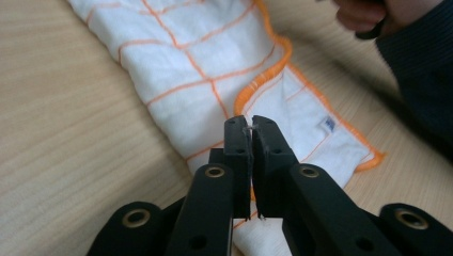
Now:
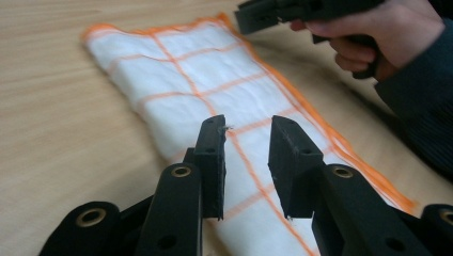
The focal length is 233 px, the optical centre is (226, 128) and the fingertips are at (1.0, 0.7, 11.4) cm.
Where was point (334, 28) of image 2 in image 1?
out of view
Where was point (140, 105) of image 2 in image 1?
[119, 51]
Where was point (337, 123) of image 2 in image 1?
[317, 79]
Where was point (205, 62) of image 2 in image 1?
[186, 16]
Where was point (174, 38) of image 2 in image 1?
out of view
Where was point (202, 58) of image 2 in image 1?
[183, 12]
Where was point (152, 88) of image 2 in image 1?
[131, 35]
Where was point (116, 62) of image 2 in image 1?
[94, 10]
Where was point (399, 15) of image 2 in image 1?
out of view
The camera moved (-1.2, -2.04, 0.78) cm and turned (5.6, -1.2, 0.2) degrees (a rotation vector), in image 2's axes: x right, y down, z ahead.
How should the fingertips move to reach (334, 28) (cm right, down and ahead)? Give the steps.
Match in image 1: out of view, so can't triangulate
Depth ≈ 19.7 cm
Right of the camera ≈ 9.3 cm
Down from the camera ≈ -8.6 cm
From the fingertips = (right, down, depth) - fingertips = (9.3, -8.6, 19.7) - (1.0, 0.7, 11.4) = (8.3, -9.3, 8.3) cm
If I closed now, would that point be between the fingertips? no
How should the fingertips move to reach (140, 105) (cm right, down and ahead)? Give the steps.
Match in image 1: (119, 51)
Lens distortion: small
With the camera's turn undone = (119, 51) rotated by (-5.6, 1.2, -0.2) degrees = (127, 76)
Parallax in y = 76 - 105 = -29 px
Pixels from centre = 76 - 128 = -52 px
Depth = (focal length * move down - pixels from centre * move ahead) / parallax = (233 * (-2.04) - (-52) * 0.78) / (-29) = (-475.32 - (-40.56)) / (-29) = -434.76 / (-29) = 15.0 cm
Right of the camera = (x - centre x) * depth / focal length = (140 - 226) * 15.0 / 233 = -5.5 cm
Down from the camera = (y - centre y) * depth / focal length = (105 - 128) * 15.0 / 233 = -1.5 cm
From the fingertips = (right, down, depth) - fingertips = (-5.5, -1.5, 15.0) - (1.0, 0.7, 11.4) = (-6.5, -2.2, 3.6) cm
If I closed now, would that point be between the fingertips? no
